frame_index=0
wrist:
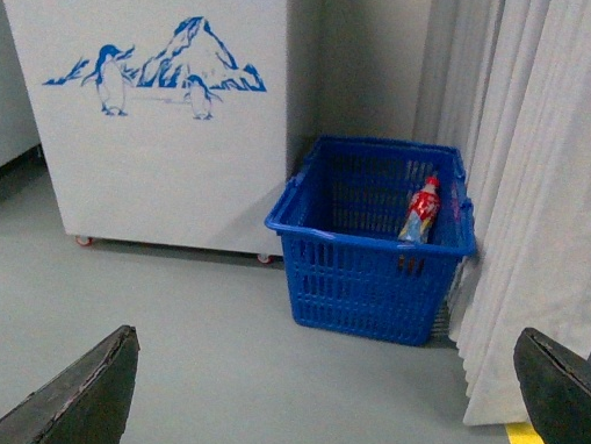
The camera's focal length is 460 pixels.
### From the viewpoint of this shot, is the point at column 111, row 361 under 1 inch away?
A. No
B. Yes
A.

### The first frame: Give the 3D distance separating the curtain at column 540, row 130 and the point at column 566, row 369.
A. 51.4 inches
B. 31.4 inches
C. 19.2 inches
C.

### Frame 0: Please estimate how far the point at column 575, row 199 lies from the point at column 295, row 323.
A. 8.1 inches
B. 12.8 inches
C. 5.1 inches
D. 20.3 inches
D.

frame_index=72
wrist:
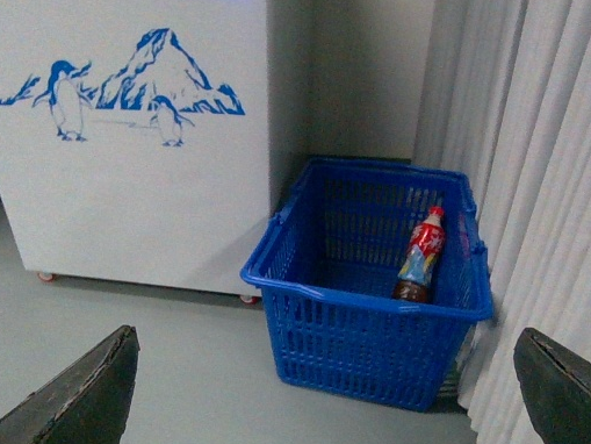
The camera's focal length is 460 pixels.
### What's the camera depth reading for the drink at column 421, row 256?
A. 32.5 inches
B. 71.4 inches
A.

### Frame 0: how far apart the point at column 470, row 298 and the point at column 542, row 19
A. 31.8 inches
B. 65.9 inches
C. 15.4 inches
C.

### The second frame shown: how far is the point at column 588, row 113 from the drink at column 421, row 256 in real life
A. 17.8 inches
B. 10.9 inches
A.

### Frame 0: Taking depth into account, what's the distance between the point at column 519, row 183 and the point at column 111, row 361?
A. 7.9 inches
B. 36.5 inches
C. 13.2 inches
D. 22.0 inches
D.

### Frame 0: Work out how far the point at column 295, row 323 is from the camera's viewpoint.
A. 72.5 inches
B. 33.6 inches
B.

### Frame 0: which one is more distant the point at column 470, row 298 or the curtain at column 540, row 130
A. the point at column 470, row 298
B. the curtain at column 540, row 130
A.

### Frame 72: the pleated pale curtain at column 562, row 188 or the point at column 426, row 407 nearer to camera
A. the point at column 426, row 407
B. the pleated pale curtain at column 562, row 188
B.

